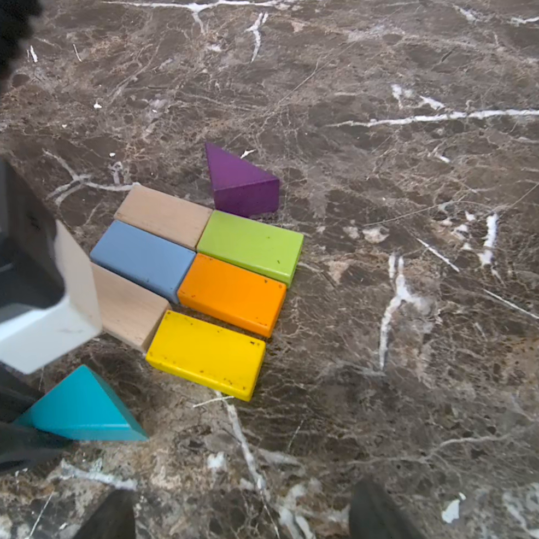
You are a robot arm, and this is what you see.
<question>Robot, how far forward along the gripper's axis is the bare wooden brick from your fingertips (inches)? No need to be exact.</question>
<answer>5 in.</answer>
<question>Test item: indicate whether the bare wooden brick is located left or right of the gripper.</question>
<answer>Left.</answer>
